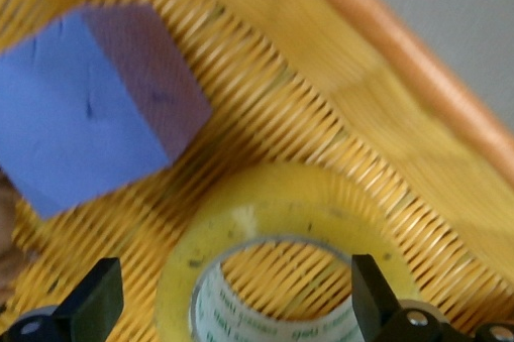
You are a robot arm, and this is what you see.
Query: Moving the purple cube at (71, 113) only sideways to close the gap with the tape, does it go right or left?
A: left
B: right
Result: B
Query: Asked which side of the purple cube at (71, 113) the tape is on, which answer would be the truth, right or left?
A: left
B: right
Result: B
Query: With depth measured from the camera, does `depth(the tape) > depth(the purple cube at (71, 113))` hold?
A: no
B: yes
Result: B
